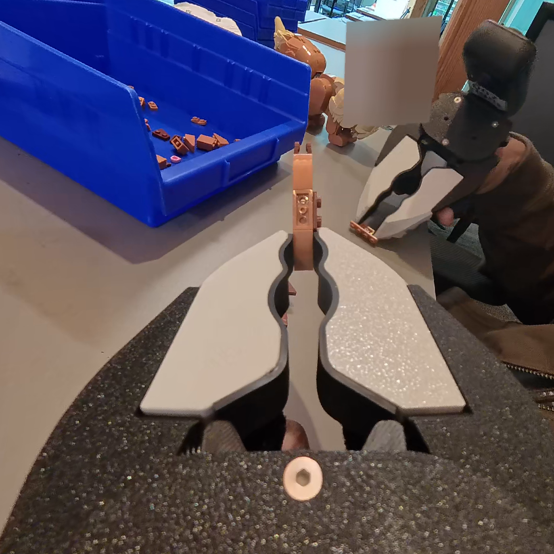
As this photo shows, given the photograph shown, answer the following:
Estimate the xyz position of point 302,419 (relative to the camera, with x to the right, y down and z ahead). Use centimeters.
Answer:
(1.5, 7.4, 17.6)

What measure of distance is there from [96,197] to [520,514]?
296 mm

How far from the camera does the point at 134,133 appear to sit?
0.189 metres

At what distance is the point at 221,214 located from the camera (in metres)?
0.284

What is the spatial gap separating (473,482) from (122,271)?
0.216m

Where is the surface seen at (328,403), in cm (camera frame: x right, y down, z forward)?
(1.3, 2.9, 7.7)

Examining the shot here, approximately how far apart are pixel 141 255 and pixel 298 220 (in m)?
0.145

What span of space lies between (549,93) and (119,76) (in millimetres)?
871

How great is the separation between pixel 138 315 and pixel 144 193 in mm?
82

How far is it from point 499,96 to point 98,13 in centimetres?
44.4

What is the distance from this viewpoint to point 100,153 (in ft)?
0.724

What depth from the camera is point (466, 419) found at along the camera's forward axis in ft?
0.198

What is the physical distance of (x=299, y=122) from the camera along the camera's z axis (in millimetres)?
337

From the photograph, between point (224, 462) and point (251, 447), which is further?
point (251, 447)

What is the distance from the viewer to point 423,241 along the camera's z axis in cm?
32.3

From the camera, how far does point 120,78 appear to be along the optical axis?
42.6cm

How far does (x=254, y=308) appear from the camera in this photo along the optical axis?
3.50 inches

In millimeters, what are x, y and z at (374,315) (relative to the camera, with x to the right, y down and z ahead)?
(26, 10, 84)

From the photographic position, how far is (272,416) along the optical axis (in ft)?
0.258
